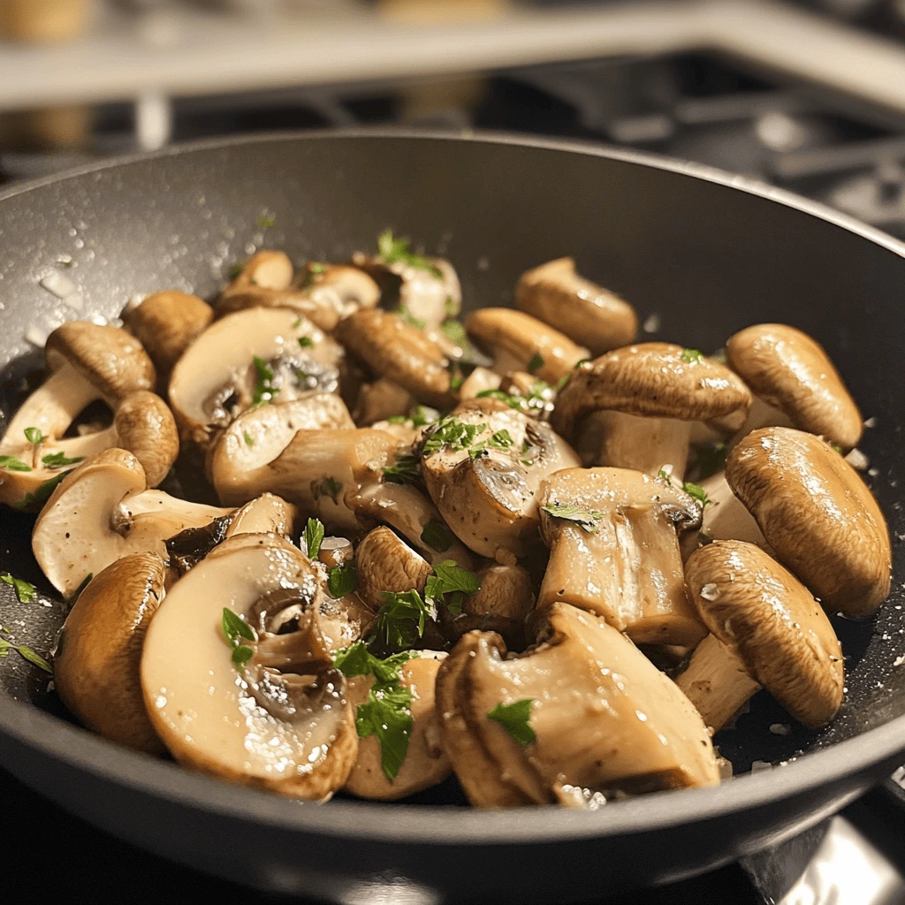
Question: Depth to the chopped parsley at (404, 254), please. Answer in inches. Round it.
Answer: About 14 inches.

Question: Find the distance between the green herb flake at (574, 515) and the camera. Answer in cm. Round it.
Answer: About 25 centimeters.

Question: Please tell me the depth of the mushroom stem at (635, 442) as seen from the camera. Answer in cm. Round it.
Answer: About 28 centimeters.

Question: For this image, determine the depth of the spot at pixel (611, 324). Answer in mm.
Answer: About 329 millimeters.

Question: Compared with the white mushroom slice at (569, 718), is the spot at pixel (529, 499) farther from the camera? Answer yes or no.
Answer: Yes.

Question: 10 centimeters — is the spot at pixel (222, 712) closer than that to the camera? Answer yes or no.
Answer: No.

